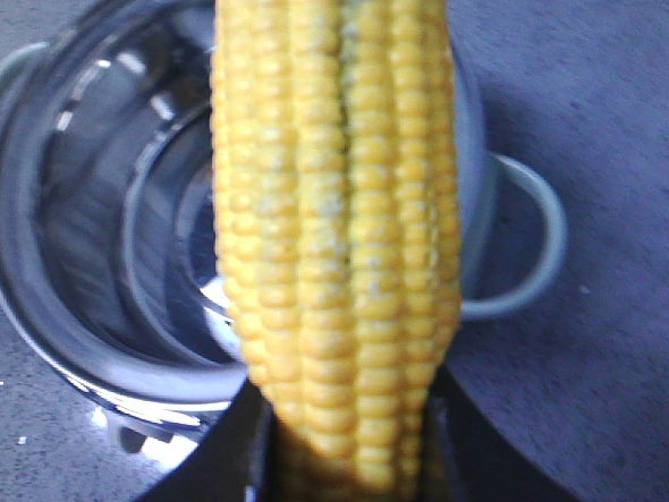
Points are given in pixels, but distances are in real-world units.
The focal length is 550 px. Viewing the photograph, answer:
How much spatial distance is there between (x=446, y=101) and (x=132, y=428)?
8.52 inches

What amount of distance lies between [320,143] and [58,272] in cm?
23.4

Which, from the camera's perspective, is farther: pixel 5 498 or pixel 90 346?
pixel 5 498

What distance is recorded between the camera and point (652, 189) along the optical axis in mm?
347

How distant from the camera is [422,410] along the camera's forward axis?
8.6 cm

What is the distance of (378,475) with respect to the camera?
0.073m

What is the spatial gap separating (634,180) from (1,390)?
17.20 inches

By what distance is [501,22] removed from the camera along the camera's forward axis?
0.411m

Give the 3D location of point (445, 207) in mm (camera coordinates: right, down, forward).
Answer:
(17, -7, 88)

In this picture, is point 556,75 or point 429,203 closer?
point 429,203

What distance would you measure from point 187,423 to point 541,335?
0.208 m

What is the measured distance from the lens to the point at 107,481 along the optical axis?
0.345 meters

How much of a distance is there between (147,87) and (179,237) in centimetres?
9.3

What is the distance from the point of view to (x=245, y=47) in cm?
8.5

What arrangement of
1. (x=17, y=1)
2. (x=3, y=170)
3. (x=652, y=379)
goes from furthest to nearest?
1. (x=17, y=1)
2. (x=652, y=379)
3. (x=3, y=170)

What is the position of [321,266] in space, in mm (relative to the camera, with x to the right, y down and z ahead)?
(-2, 2, 81)

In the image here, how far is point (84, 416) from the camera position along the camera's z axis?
0.363 m

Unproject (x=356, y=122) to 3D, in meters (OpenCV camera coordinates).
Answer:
(0.003, -0.019, 0.081)

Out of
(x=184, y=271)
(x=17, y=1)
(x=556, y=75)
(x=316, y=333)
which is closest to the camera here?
(x=316, y=333)

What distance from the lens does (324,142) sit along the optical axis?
0.080m

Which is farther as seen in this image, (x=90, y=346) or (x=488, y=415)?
(x=488, y=415)

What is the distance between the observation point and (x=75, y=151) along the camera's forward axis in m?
0.305

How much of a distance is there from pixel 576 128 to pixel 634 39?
8.2cm
